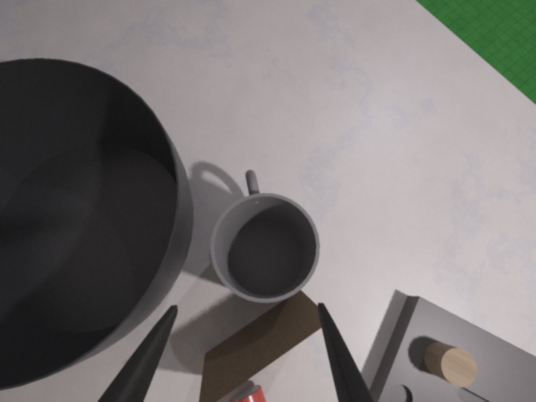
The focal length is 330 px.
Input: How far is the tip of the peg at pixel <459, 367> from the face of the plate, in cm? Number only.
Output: 3.2
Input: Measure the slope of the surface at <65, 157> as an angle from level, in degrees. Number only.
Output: 0
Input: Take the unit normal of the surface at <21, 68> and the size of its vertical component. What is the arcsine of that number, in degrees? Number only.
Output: 0
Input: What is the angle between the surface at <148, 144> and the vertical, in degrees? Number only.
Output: 20
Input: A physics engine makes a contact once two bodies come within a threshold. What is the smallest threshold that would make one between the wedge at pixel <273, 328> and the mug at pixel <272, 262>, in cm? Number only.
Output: 0.4
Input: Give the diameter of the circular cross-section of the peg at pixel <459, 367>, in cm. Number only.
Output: 3.0
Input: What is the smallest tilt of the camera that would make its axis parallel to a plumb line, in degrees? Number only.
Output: 15
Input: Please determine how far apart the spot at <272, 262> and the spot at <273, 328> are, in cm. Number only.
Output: 7.9
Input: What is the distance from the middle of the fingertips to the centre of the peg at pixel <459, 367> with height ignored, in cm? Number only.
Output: 18.2
